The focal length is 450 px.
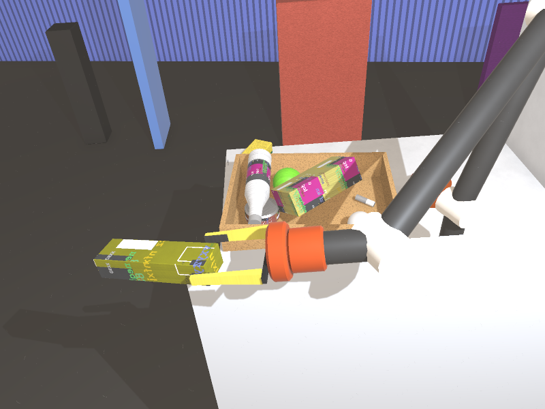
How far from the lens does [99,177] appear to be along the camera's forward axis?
2711 millimetres

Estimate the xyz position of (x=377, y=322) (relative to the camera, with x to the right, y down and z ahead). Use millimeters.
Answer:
(179, 200, 769)

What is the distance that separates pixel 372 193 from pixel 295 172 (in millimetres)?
212

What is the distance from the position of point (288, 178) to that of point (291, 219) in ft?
0.344

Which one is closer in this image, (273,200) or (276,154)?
(273,200)

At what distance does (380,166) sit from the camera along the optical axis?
47.67 inches

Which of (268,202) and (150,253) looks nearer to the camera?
(150,253)

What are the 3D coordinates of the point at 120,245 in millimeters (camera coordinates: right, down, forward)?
(-212, 57, 634)

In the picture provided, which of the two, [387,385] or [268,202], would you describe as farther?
[268,202]

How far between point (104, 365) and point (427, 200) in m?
1.539

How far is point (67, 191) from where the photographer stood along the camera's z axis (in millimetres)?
2618

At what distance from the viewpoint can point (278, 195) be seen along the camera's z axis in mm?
1065

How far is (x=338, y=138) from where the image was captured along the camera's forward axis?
2.799 metres

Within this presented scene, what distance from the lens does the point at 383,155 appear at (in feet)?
3.883

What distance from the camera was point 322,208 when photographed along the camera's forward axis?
3.740 feet

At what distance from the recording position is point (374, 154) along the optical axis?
1189 millimetres

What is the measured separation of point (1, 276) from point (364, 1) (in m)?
2.214
